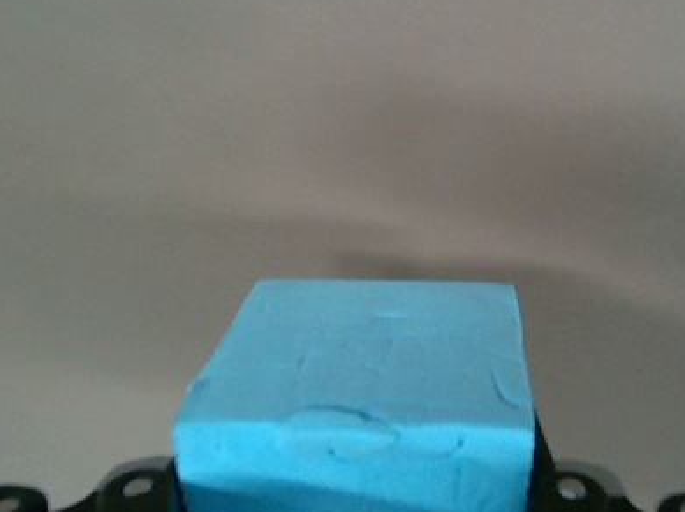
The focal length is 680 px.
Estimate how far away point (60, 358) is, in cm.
23.8
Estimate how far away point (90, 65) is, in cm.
20.5
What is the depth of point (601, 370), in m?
0.223
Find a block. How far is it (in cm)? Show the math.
Position in the image: (356, 423)
Edges: (173, 437), (532, 437)
Apparent size = 532 - 173 = 359 px
True size ≈ 6.0 cm
Depth = focal length × true size / apparent size = 680 × 6.0 / 359 = 11.4 cm
